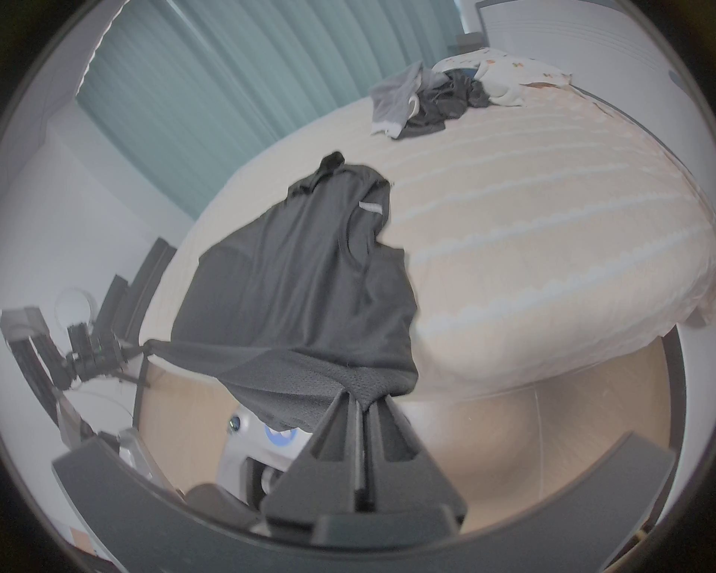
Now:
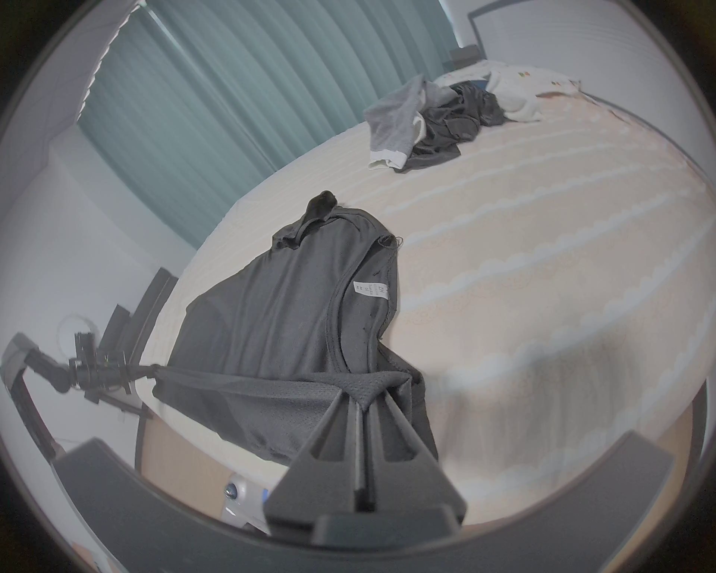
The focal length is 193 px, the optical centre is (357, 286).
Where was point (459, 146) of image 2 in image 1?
[445, 122]
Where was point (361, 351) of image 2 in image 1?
[363, 242]
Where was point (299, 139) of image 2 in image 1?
[302, 111]
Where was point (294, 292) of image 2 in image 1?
[311, 221]
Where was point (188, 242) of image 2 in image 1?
[186, 212]
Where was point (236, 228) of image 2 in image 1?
[245, 190]
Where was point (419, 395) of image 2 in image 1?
[401, 263]
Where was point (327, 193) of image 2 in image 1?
[337, 153]
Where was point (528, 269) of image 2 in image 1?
[478, 197]
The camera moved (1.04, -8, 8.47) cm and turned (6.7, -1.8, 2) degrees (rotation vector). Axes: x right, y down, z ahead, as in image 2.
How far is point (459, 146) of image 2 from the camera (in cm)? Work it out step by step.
In image 1: (445, 122)
Lens distortion: too large to triangulate
Estimated depth ≈ 29.8 cm
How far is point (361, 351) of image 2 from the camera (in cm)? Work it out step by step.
In image 1: (363, 242)
Lens distortion: small
With the camera's turn undone = (363, 242) rotated by (-6.7, 1.8, -2) degrees = (368, 265)
Shift in y = 265 - 351 = -86 px
Pixels from centre = 265 - 286 = -21 px
Depth = (focal length * move down - pixels from centre * move ahead) / shift = (193 * (-8) - (-21) * 8.47) / (-86) = (-1544 - (-177.87)) / (-86) = -1366.13 / (-86) = 15.9 cm
